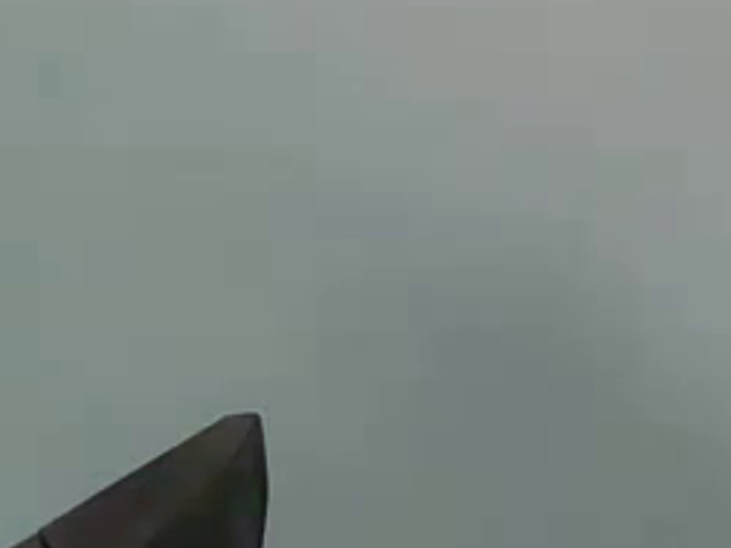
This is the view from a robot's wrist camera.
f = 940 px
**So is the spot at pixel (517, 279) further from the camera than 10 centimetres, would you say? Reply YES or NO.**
YES

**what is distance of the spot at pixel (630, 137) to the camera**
20 centimetres from the camera.

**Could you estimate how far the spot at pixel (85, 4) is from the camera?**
That's 22 centimetres.

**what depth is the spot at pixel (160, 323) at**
Close to 23 centimetres.

